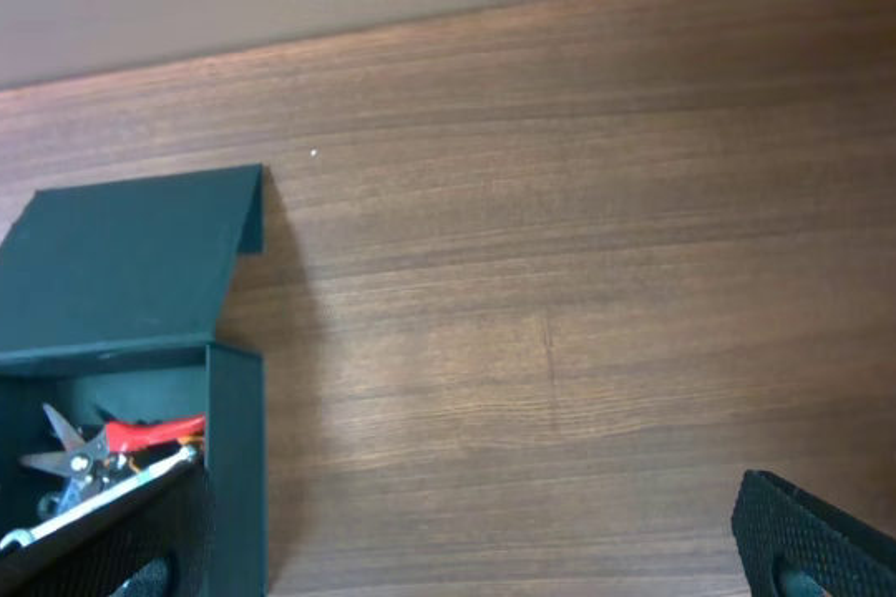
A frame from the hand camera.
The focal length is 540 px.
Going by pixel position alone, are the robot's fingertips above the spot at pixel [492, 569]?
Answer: Yes.
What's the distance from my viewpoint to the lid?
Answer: 0.393 m.
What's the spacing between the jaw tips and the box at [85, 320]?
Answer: 0.383 m.
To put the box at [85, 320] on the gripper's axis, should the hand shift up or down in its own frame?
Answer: Down.
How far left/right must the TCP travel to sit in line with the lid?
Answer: Left 0.273 m.
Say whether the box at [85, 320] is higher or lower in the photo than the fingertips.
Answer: Higher.
